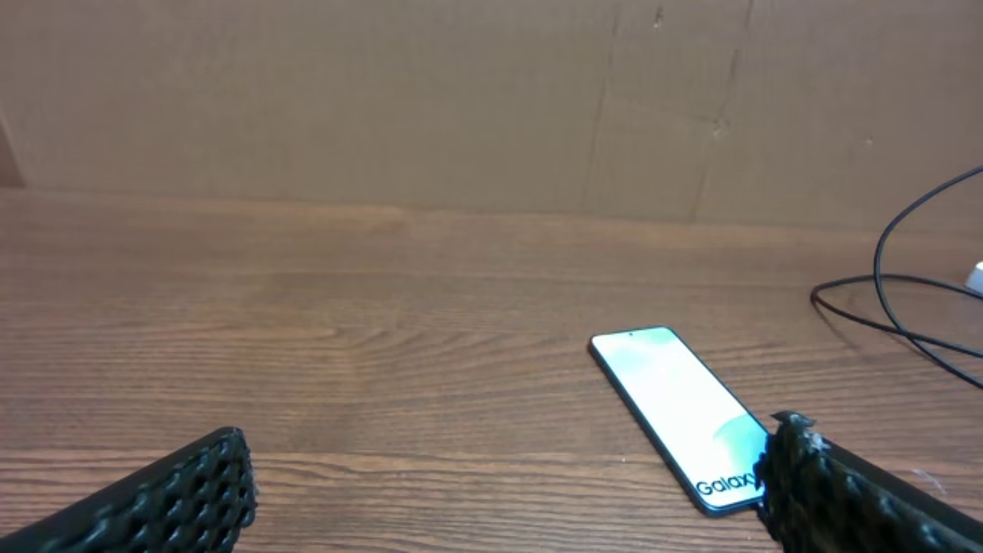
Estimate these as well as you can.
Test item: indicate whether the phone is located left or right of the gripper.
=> Right.
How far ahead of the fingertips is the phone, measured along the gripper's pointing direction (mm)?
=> Approximately 172 millimetres.
